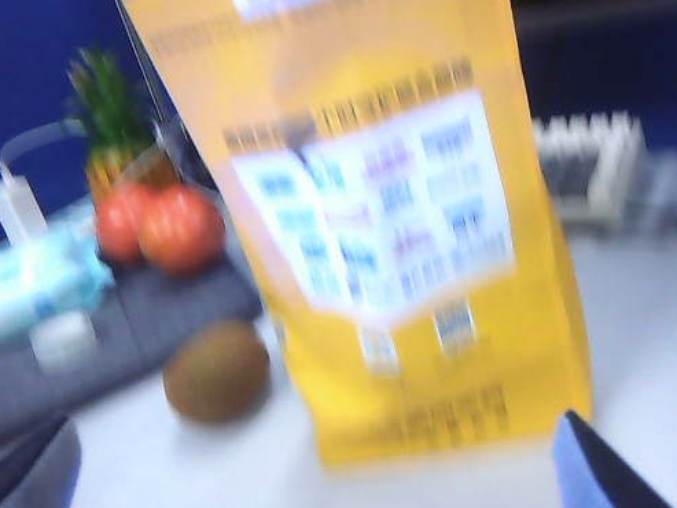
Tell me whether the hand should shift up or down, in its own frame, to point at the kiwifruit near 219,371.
down

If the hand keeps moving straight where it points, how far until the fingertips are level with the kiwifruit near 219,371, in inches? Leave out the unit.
8.6

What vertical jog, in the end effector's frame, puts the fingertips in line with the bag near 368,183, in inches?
down: 2.3

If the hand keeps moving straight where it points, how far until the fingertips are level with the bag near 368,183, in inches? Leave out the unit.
6.5

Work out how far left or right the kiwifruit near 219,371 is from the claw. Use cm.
left: 9.8

